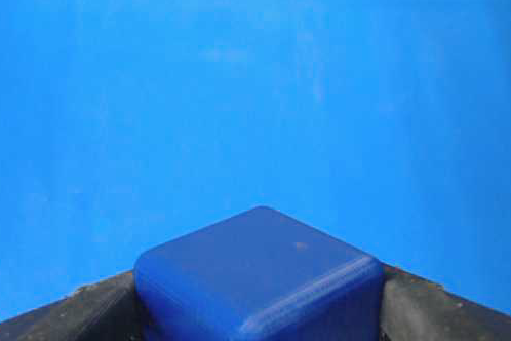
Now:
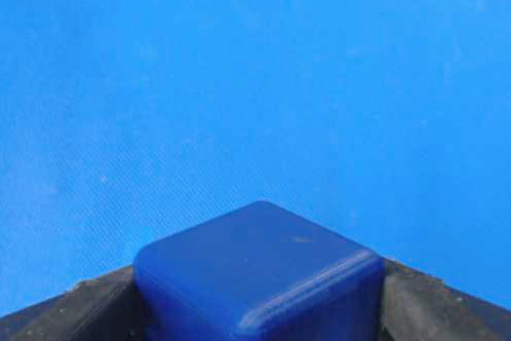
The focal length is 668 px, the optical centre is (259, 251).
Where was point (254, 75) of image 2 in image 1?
[160, 112]
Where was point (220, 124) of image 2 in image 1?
[140, 142]
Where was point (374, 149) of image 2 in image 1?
[235, 153]
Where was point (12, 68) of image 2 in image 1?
[5, 113]
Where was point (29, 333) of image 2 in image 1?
on the gripper
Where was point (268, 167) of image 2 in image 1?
[172, 166]
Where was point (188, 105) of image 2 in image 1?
[120, 131]
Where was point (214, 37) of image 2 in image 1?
[133, 90]
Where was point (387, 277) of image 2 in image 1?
on the gripper
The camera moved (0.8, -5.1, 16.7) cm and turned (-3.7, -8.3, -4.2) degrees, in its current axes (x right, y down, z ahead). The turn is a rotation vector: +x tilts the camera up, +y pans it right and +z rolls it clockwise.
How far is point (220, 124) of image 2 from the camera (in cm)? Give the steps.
Same point in image 1: (140, 142)
Lens distortion: small
Without the rotation = (140, 142) rotated by (3.7, 8.3, 4.2) degrees = (247, 94)
Shift in y = 94 - 124 = -30 px
Pixels from centre = 94 - 251 = -157 px
Depth = (focal length * move down - pixels from centre * move ahead) / shift = (668 * (-5.1) - (-157) * 16.7) / (-30) = (-3406.8 - (-2621.9)) / (-30) = -784.9 / (-30) = 26.2 cm
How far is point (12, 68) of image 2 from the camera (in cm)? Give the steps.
Same point in image 1: (5, 113)
Lens distortion: small
Without the rotation = (5, 113) rotated by (3.7, 8.3, 4.2) degrees = (119, 60)
Shift in x = 119 - 12 = 107 px
Pixels from centre = 119 - 259 = -140 px
Depth = (focal length * move right - pixels from centre * move ahead) / shift = (668 * 0.8 - (-140) * 16.7) / 107 = (534.4 - (-2338)) / 107 = 2872.4 / 107 = 26.8 cm
